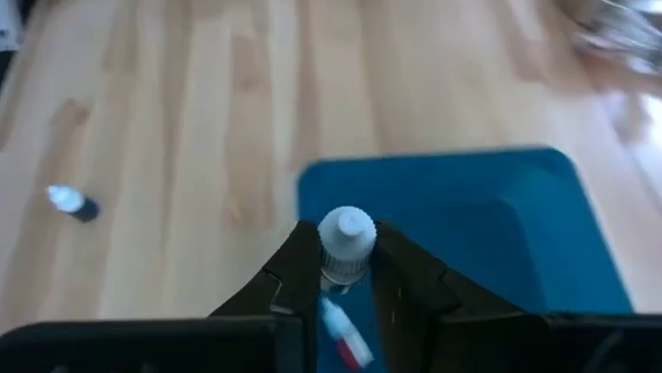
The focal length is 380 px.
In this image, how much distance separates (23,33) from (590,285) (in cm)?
57.5

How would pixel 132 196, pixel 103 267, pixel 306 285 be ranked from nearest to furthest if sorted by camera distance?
pixel 306 285
pixel 103 267
pixel 132 196

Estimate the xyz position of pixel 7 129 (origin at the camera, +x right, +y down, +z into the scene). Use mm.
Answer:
(-309, -54, 341)

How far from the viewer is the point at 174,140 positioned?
339 millimetres

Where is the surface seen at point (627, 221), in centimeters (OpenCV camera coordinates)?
(23.7, 2.8, 31.1)

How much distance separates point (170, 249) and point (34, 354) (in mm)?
283

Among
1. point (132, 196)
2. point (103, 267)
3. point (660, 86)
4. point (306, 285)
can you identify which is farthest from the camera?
point (660, 86)

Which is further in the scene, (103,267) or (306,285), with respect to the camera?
(103,267)

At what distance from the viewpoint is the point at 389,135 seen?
34.2 cm

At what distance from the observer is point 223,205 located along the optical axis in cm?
31.1

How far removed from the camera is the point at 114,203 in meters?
0.311

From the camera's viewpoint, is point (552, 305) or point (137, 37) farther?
point (137, 37)

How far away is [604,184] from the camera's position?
1.064 feet

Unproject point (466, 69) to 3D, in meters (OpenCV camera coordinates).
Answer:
(0.134, -0.117, 0.377)

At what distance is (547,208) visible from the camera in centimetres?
28.3

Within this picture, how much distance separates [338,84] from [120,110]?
0.699 feet

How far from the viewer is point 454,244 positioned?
0.297 meters

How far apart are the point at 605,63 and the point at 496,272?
10.06 inches

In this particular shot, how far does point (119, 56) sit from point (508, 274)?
0.420 meters

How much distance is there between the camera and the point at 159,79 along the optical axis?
0.369 meters

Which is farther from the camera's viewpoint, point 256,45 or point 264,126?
point 256,45

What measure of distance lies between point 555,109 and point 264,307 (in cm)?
37.9

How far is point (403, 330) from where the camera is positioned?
7.4 cm
